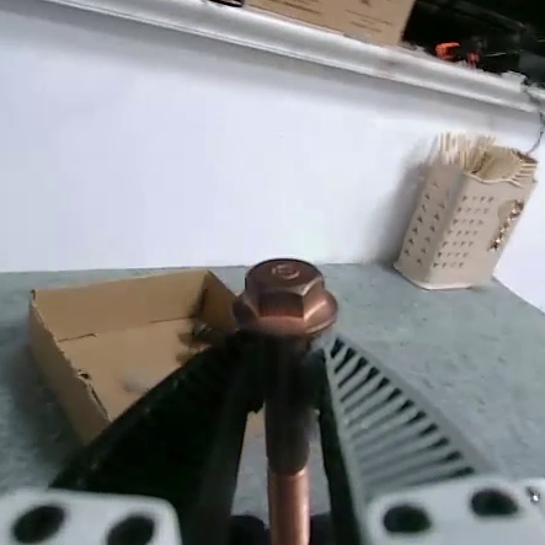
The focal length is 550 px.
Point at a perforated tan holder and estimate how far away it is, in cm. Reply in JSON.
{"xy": [464, 219], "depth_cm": 68.1}
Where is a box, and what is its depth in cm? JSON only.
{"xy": [108, 341], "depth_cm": 45.1}
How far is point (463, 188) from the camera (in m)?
0.656
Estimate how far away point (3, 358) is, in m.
0.406
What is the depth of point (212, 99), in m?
0.527
